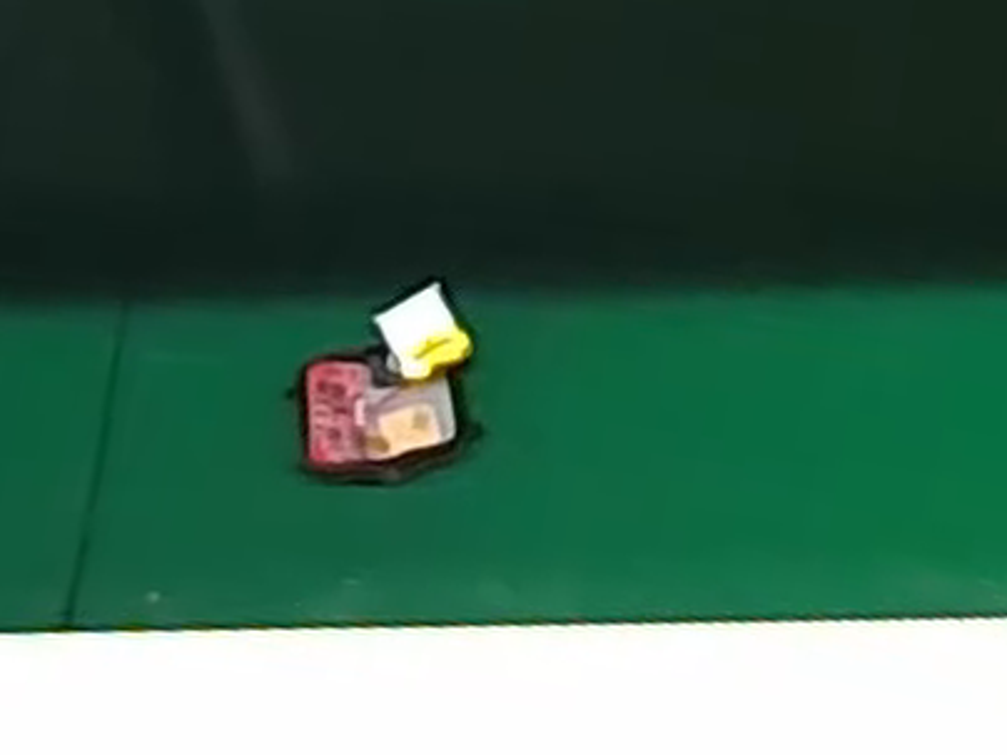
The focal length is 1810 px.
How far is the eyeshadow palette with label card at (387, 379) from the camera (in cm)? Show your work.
Edge pixels: (405, 295), (403, 478)
Physical span: about 4.8 cm
Span in pixels = sqrt((405 - 403)^2 + (478 - 295)^2) = 183 px
Depth = focal length * physical span / span in pixels = 1810 * 4.8 / 183 = 47.5 cm
